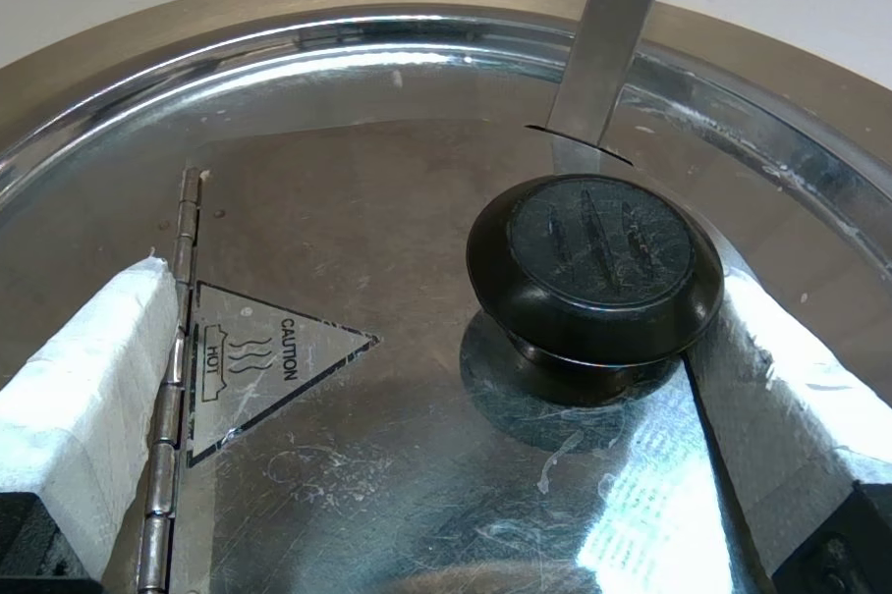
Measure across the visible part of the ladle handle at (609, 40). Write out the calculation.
Actual size ≈ 1.4 cm
Endpoints: (577, 29), (634, 49)
Size in the image = √((634 − 577)² + (49 − 29)²) = 60 px
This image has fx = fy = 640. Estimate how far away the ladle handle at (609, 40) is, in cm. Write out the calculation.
Distance from the camera = focal length × actual size ÷ size in the image = 640 × 1.4 ÷ 60 = 14.9 cm
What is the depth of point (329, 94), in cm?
18.7
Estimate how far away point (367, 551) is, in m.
0.115
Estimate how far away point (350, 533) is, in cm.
11.7
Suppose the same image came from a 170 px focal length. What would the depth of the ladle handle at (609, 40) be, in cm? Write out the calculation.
Distance from the camera = focal length × actual size ÷ size in the image = 170 × 1.4 ÷ 60 = 4.0 cm
